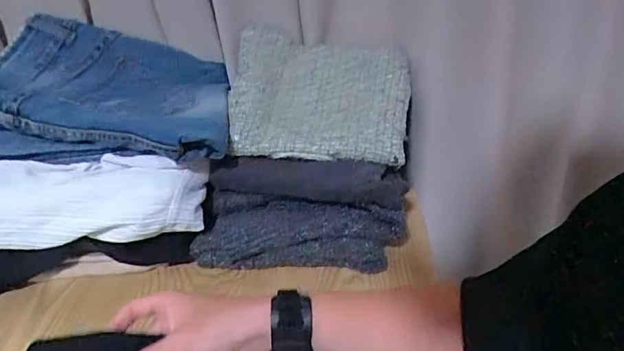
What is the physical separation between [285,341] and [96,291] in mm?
293

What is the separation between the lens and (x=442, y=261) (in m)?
0.833

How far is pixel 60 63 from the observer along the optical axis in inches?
24.06

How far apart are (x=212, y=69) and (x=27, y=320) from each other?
1.250 feet

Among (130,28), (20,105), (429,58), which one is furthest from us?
(130,28)

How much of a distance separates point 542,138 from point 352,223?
27.4cm

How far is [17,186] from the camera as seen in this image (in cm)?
53.3

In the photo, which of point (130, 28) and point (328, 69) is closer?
point (328, 69)

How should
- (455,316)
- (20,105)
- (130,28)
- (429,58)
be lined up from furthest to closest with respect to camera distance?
(130,28) → (429,58) → (20,105) → (455,316)

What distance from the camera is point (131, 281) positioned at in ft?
1.997

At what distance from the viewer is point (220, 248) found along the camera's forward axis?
0.596m

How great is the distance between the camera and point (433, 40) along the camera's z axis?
0.626 meters

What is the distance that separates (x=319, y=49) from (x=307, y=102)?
9.3 cm

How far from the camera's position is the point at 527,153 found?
641 mm

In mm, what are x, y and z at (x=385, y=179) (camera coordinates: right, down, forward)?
(88, 5, 584)

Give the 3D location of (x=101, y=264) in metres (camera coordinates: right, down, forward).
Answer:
(-0.262, 0.111, 0.607)

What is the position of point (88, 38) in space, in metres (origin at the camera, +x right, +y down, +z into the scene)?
(-0.285, -0.175, 0.621)

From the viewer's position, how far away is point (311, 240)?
582 millimetres

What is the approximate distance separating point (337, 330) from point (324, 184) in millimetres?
196

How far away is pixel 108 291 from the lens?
23.72 inches

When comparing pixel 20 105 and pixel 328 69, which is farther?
pixel 328 69

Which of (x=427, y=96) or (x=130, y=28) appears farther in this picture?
(x=130, y=28)

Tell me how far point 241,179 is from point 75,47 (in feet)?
0.902
